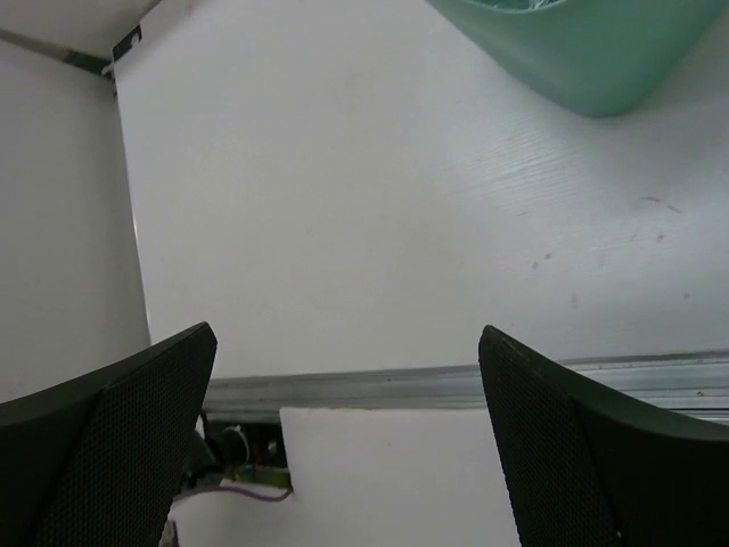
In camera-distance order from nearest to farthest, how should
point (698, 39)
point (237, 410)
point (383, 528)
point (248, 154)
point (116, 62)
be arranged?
point (698, 39) < point (383, 528) < point (248, 154) < point (237, 410) < point (116, 62)

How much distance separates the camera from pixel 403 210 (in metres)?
0.549

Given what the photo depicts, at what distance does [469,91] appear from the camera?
49.2 cm

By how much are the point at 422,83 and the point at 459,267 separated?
0.725ft

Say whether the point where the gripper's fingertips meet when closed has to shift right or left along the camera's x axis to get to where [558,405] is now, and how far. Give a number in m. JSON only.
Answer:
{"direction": "right", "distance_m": 0.044}

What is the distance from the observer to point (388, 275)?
56.7 cm

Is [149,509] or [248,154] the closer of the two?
[149,509]

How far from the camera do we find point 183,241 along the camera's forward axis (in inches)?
32.01

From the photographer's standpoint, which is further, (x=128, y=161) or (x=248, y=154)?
(x=128, y=161)

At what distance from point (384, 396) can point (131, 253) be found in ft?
2.220

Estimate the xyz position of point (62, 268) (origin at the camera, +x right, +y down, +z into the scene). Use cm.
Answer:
(-57.5, -2.3, 83.9)

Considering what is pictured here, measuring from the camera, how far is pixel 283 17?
64.0cm

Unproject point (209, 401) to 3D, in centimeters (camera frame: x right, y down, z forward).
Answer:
(-28.1, 21.8, 80.0)

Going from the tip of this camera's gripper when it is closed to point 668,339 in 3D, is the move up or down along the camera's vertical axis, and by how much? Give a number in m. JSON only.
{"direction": "down", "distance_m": 0.037}

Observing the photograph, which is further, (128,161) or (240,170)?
(128,161)

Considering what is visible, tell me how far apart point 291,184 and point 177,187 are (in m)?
0.288

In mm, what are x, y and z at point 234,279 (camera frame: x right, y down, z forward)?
(-217, -1, 741)

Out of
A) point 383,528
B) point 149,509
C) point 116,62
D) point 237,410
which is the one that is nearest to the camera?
point 149,509

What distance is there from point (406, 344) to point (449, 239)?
0.142 m

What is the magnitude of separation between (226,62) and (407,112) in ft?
1.186

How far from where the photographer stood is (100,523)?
8.7cm

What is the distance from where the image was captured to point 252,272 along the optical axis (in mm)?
714

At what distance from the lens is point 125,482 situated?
9.5 cm

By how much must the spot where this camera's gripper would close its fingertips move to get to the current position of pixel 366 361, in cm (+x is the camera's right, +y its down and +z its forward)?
(0.8, 9.2, 44.6)

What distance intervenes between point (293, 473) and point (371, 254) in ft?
1.189

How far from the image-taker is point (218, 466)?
2.200ft

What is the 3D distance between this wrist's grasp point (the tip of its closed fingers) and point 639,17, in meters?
0.243
